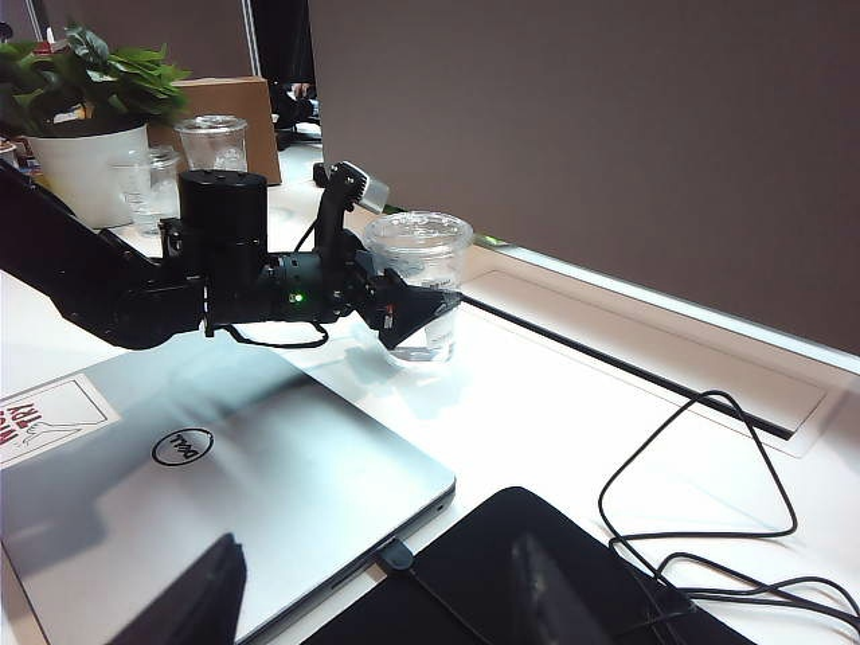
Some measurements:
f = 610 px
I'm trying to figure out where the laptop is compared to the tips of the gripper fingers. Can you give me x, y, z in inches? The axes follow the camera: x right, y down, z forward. (-5.8, 1.9, 13.3)
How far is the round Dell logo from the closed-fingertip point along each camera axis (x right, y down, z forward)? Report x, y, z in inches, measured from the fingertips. (-6.6, 2.0, 13.1)
